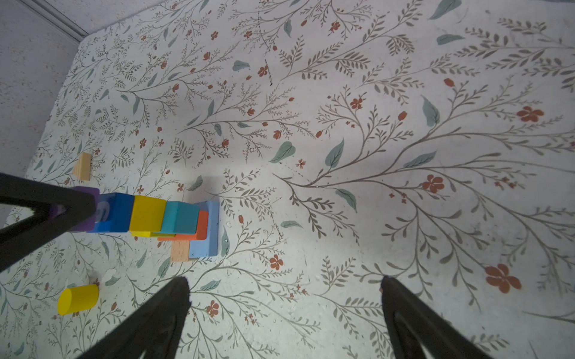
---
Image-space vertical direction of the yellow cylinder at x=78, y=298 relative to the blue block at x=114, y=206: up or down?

down

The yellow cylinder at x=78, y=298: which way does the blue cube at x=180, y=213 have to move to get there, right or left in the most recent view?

left

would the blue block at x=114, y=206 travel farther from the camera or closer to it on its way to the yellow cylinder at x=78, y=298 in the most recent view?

farther

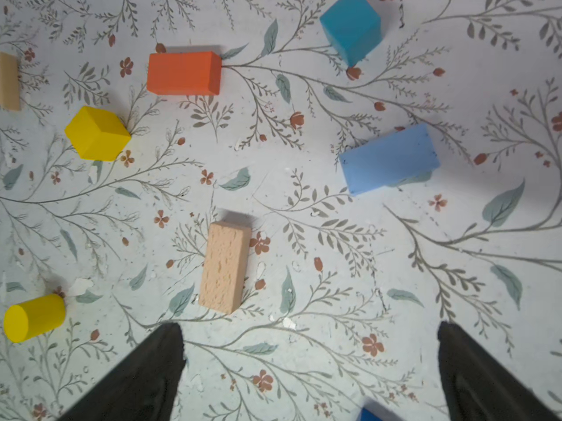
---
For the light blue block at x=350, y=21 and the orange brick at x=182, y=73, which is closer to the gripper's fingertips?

the light blue block

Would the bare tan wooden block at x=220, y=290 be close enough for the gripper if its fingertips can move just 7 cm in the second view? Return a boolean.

false

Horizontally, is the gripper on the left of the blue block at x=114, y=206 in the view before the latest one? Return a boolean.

false

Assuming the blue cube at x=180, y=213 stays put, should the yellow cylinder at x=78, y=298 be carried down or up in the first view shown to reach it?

up

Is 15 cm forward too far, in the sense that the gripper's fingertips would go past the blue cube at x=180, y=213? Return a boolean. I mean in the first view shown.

true

